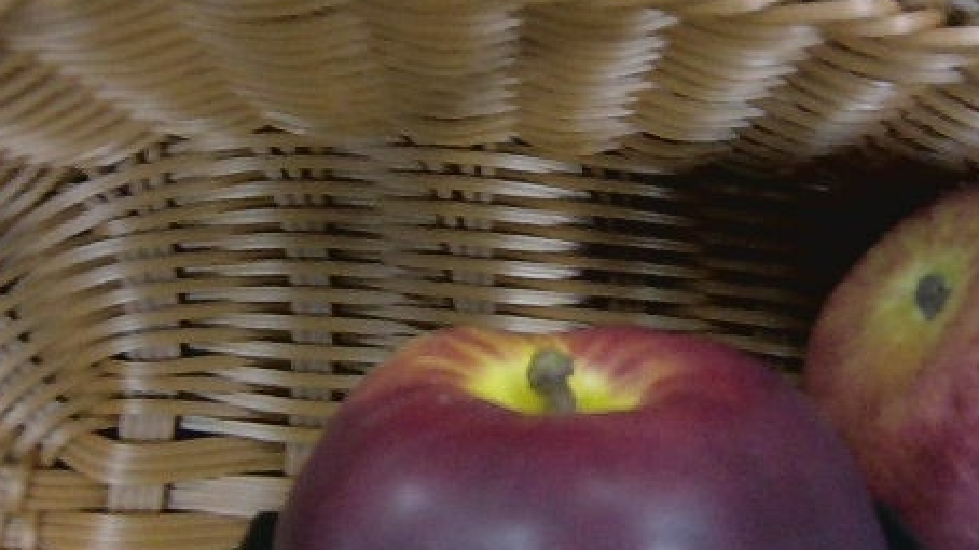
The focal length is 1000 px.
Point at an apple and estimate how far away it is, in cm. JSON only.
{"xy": [600, 512], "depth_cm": 13.1}
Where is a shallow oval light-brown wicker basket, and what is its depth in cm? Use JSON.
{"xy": [158, 147], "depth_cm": 19.3}
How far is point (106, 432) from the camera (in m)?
0.198
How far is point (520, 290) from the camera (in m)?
0.201
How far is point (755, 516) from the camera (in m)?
0.133
